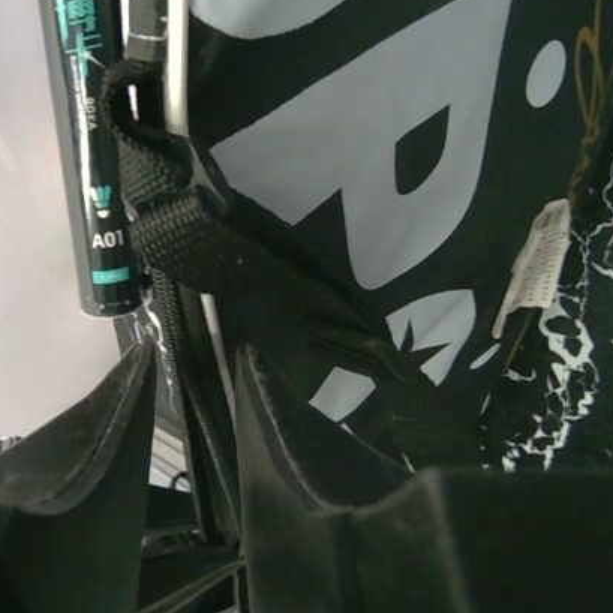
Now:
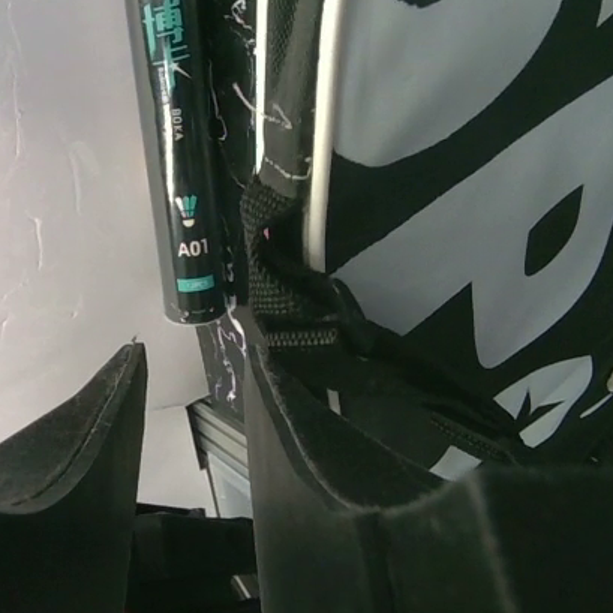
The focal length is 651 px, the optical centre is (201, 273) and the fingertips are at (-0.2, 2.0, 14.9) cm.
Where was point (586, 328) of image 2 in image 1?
[466, 261]
